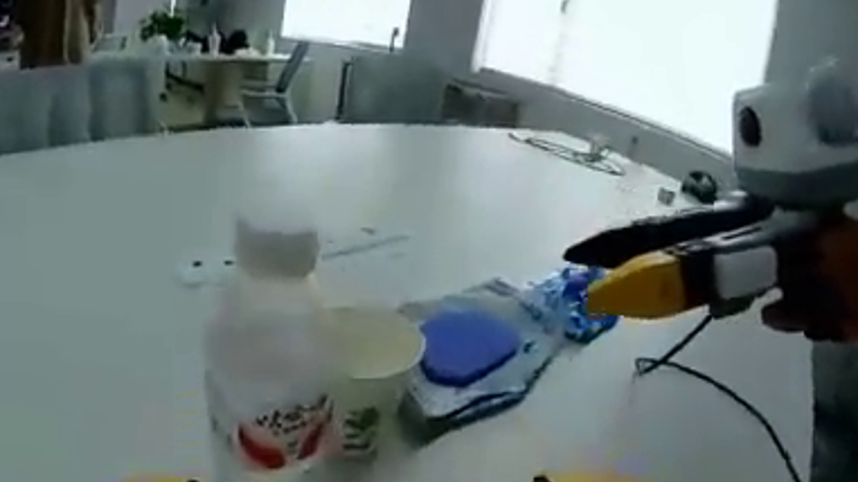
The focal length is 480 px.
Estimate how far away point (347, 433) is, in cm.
27.2
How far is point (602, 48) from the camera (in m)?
2.164
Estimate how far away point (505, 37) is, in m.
2.610
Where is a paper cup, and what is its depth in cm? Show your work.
Pixel: (381, 345)
Opposite edges: (376, 308), (380, 448)
Span in the image = √((380 - 376)² + (448 - 308)²) = 140 px
Real span ≈ 9.0 cm
Depth = focal length · real span / span in the image = 480 · 9.0 / 140 = 30.9 cm
